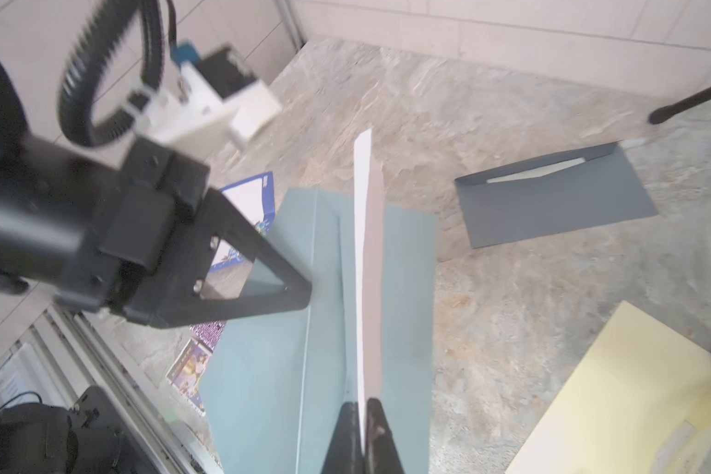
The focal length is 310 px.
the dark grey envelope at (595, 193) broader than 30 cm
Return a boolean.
false

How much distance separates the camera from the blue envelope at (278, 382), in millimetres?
Approximately 181 mm.

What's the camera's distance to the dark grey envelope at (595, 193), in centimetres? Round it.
41 cm or so.

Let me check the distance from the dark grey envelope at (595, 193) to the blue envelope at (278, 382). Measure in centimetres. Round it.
My estimate is 45 cm.

